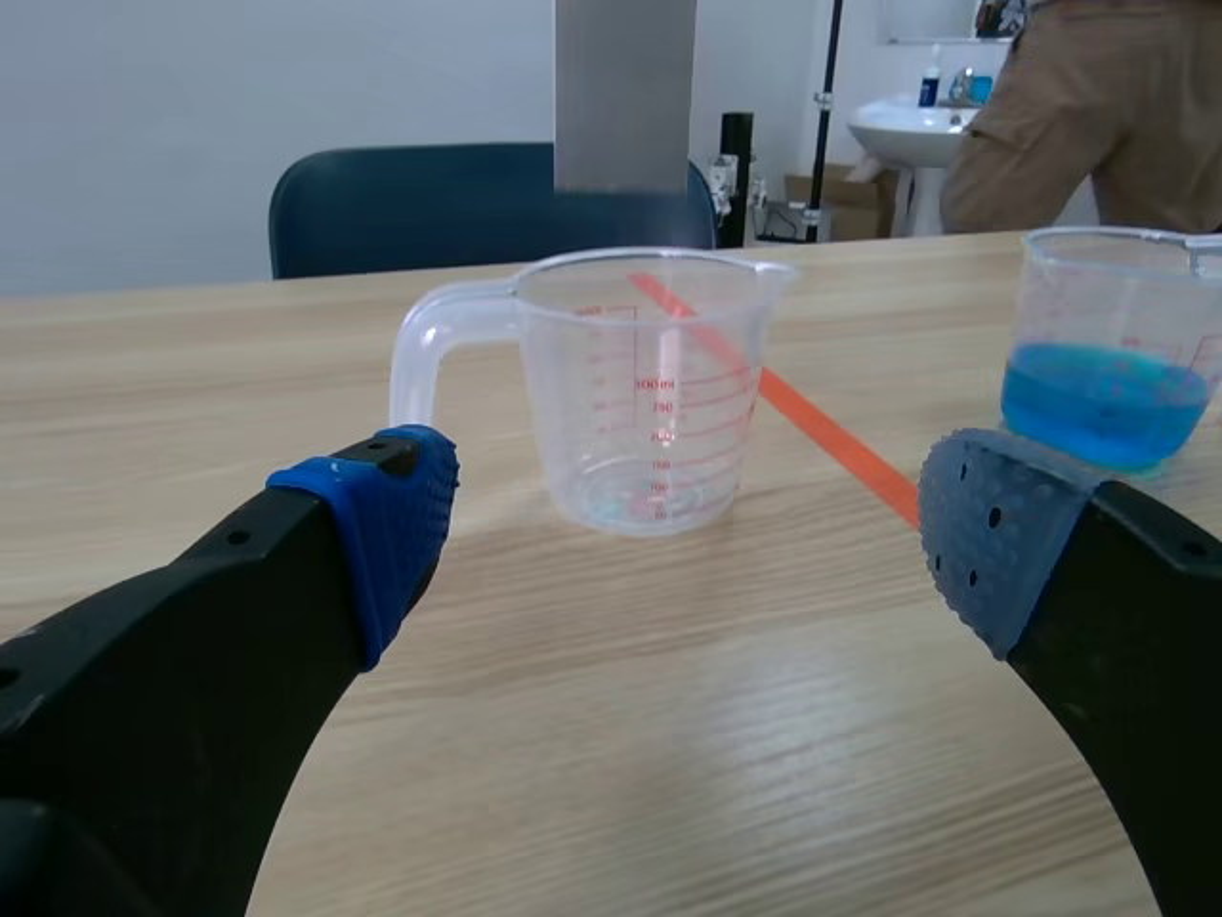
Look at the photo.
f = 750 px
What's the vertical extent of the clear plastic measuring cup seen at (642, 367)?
8.6 cm
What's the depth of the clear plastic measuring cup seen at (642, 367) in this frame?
23.1 cm
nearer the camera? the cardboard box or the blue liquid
the blue liquid
